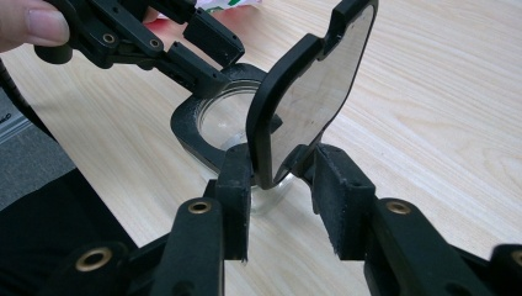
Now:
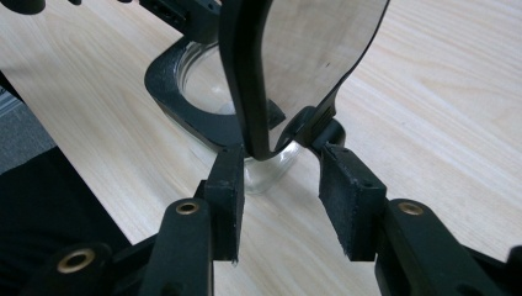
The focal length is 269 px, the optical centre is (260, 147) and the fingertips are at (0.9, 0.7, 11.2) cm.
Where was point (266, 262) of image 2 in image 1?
[266, 275]
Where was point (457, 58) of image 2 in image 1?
[426, 97]
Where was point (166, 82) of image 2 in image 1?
[188, 125]
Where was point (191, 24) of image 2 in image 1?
[198, 87]
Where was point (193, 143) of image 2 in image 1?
[204, 171]
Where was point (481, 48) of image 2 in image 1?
[447, 89]
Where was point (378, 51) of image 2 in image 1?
[360, 91]
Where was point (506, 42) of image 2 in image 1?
[467, 84]
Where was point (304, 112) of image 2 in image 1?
[299, 149]
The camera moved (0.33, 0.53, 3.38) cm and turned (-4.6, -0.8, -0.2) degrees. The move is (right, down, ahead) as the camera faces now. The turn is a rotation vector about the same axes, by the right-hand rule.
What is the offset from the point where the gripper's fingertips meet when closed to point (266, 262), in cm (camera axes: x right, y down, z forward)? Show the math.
Same point in image 1: (266, 275)
Lens distortion: small
Without the rotation = (266, 275) rotated by (4.6, 0.8, 0.2) degrees = (269, 250)
Disparity in y = 250 - 262 = -12 px
Pixels from centre = 250 - 147 = 103 px
Depth = (focal length · move down - pixels from centre · move ahead) / disparity = (269 · 0.53 - 103 · 3.38) / (-12) = (142.57 - 348.14) / (-12) = -205.57 / (-12) = 17.1 cm
Right of the camera = (x - centre x) · depth / focal length = (266 - 260) · 17.1 / 269 = 0.4 cm
Down from the camera = (y - centre y) · depth / focal length = (262 - 147) · 17.1 / 269 = 7.3 cm
Offset = (right, down, depth) - fingertips = (0.4, 7.3, 17.1) - (0.9, 0.7, 11.2) = (-0.5, 6.6, 5.9) cm
If I closed now, would that point be between the fingertips? no
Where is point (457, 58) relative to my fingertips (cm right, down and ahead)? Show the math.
Same point in image 1: (426, 97)
Lens distortion: small
Without the rotation = (426, 97) rotated by (4.6, 0.8, 0.2) degrees = (435, 74)
Disparity in x = 435 - 457 = -22 px
Pixels from centre = 435 - 260 = 175 px
Depth = (focal length · move right - pixels from centre · move ahead) / disparity = (269 · 0.33 - 175 · 3.38) / (-22) = (88.77 - 591.5) / (-22) = -502.73 / (-22) = 22.9 cm
Right of the camera ≈ 17.0 cm
Down from the camera ≈ -7.7 cm
Offset = (right, down, depth) - fingertips = (17.0, -7.7, 22.9) - (0.9, 0.7, 11.2) = (16.1, -8.4, 11.7) cm
If I closed now, would that point be between the fingertips? no
